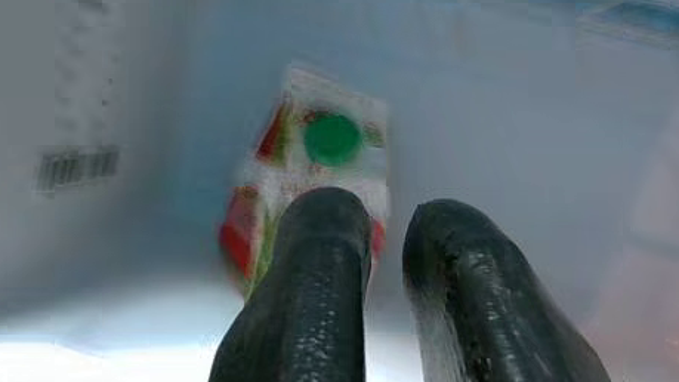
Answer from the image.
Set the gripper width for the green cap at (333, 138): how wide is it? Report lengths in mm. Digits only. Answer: 30
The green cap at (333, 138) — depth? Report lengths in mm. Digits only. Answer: 323
